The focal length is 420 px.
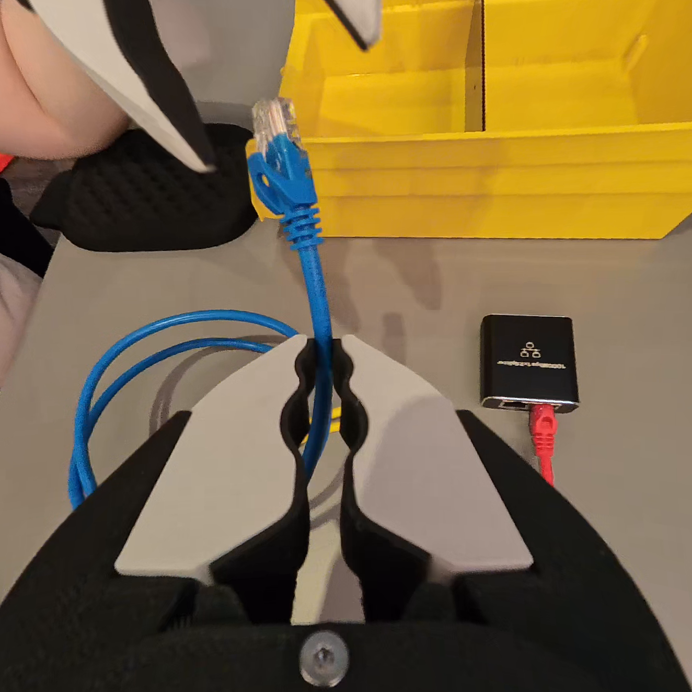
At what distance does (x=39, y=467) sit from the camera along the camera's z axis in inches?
11.20

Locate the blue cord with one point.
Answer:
(317, 292)

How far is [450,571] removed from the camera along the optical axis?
63mm

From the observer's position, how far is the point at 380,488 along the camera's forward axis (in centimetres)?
7.6

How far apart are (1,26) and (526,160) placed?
0.380 meters

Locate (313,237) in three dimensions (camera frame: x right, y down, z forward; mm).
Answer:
(-10, -31, 123)

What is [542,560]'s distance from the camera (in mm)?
65

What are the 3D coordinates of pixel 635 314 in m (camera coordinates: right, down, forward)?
(0.189, -0.019, 0.286)

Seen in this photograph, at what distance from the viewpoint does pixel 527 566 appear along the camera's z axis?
64 mm

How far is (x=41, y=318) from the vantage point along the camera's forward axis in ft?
1.109

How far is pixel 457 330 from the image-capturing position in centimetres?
29.5

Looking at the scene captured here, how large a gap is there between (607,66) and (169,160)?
38.1cm

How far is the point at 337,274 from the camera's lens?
12.75 inches

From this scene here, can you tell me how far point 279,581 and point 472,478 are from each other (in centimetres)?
4.0

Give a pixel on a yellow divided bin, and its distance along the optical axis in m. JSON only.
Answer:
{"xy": [534, 184], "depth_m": 0.260}

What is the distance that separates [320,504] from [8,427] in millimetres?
242
